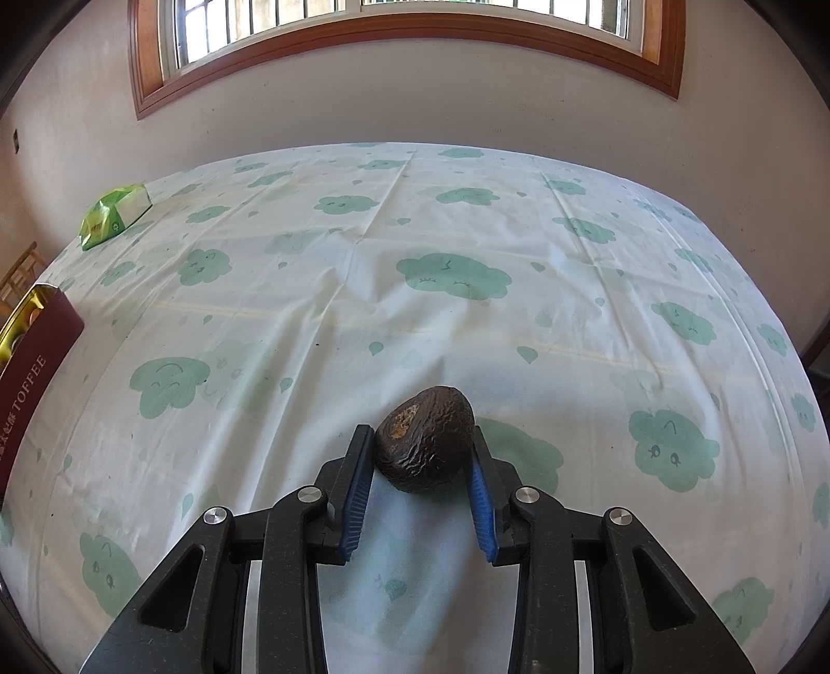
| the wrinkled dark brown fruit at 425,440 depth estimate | 9.9 centimetres |
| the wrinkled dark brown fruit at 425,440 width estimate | 3.8 centimetres |
